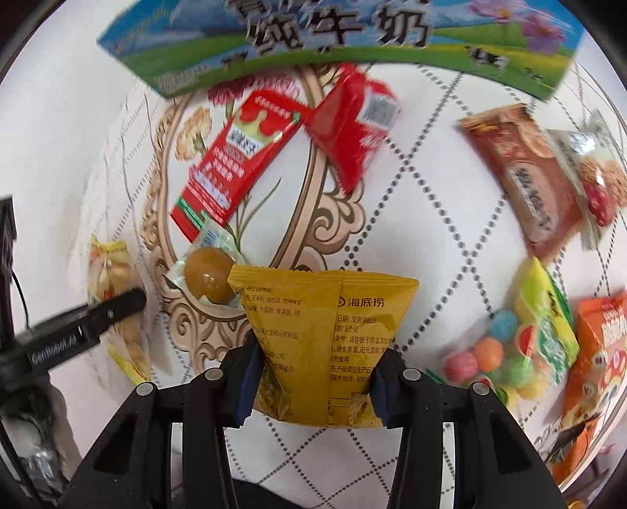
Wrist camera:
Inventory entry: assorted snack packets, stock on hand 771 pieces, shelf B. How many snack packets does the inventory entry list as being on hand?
771 pieces
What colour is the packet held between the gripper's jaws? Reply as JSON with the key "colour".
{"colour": "yellow"}
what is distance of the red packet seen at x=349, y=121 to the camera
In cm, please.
11.2
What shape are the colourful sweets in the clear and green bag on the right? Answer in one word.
Round
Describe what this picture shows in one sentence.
A black gripper holds a wrapped packet above a patterned white surface with various packaged snacks and a printed carton on it.
